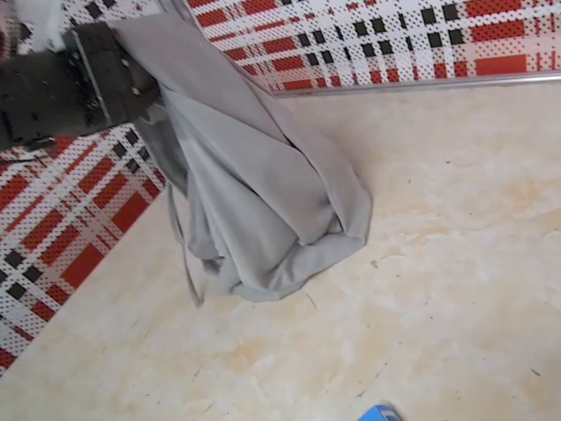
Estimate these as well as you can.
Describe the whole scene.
A dark gripper at the left holds a piece of grey fabric with a thin strap or cord hanging from it, over a pale, cream-coloured marbled surface. Red, white and black patterned material runs along the left side and the top. A small part of a blue object shows at the bottom edge.
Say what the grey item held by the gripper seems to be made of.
Soft woven fabric
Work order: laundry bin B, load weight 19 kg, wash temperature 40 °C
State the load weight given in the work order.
19 kg
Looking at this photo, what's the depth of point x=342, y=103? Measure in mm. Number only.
705
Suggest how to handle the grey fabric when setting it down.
Lower it gently, then release and spread it.
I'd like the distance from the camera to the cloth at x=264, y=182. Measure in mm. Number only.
435
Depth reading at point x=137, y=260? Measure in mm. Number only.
680
